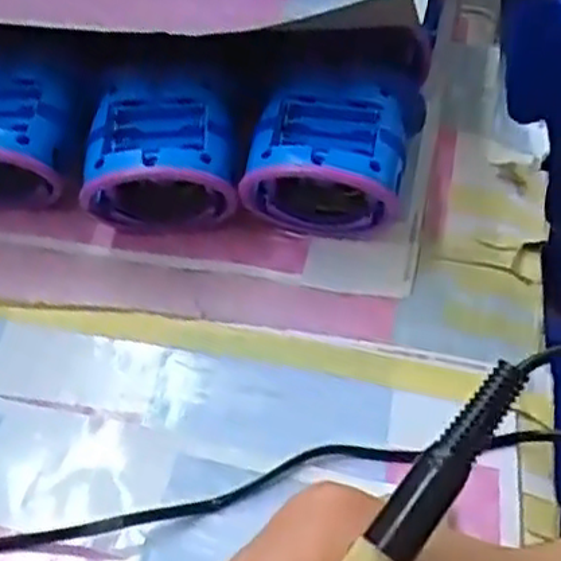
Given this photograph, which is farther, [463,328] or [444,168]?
[444,168]

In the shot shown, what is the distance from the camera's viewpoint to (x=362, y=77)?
0.448m

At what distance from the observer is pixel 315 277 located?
1.498 ft

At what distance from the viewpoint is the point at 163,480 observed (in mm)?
367

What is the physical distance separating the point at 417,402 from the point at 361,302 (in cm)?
7.0

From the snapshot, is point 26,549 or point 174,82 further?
point 174,82

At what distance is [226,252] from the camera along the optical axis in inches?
18.40

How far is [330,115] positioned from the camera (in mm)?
457

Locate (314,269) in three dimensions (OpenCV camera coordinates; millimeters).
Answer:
(18, -6, 457)

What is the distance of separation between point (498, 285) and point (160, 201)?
0.183 meters

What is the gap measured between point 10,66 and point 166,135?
95mm

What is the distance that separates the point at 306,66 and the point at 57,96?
0.141 m

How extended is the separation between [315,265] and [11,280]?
0.531 ft

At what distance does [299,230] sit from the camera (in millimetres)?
470

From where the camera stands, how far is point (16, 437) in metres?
0.385

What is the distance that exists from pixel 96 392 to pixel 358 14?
0.221 m

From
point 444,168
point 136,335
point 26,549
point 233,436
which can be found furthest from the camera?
point 444,168

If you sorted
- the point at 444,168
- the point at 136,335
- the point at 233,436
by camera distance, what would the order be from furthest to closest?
the point at 444,168, the point at 136,335, the point at 233,436

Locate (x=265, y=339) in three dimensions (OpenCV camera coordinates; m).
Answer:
(-0.007, 0.028, 0.422)

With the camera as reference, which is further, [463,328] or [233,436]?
[463,328]

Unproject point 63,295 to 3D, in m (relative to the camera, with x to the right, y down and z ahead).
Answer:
(-0.112, 0.008, 0.448)

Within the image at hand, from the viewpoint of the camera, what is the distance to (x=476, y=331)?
17.08 inches

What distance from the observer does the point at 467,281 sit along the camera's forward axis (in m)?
0.457
